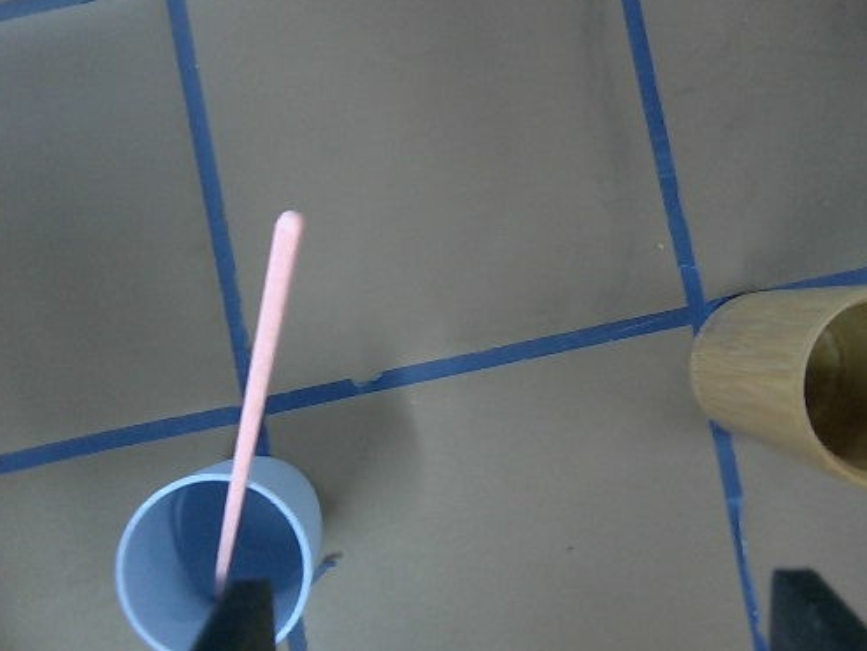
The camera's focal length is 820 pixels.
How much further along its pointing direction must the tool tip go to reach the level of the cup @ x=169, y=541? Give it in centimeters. about 20.5 centimeters
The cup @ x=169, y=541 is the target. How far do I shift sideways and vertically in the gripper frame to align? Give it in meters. 0.143 meters left, 0.077 meters down
